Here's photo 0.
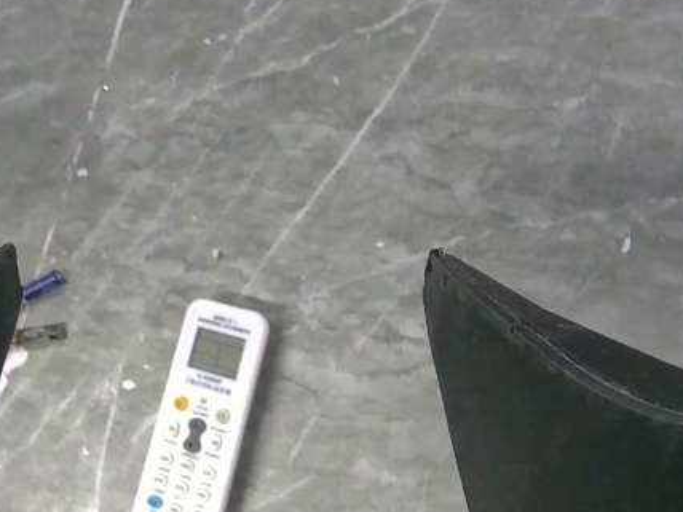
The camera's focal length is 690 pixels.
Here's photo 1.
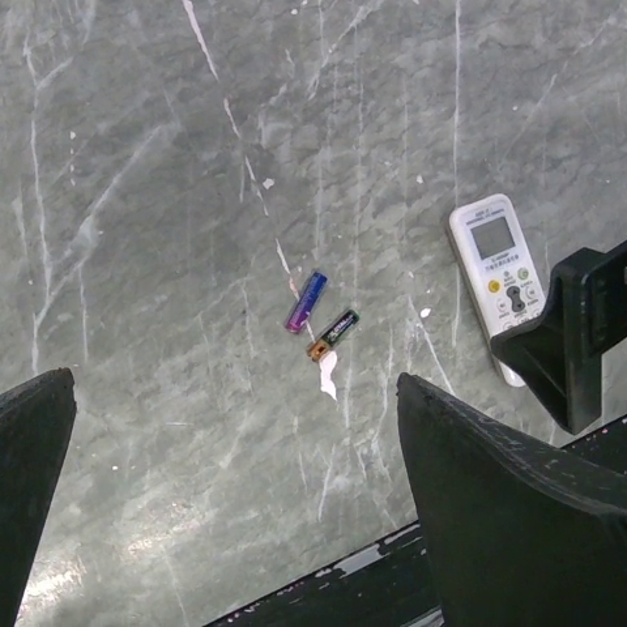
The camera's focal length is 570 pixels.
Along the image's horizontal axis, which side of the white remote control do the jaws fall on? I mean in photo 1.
Left.
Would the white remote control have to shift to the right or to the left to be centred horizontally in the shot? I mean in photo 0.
Right.
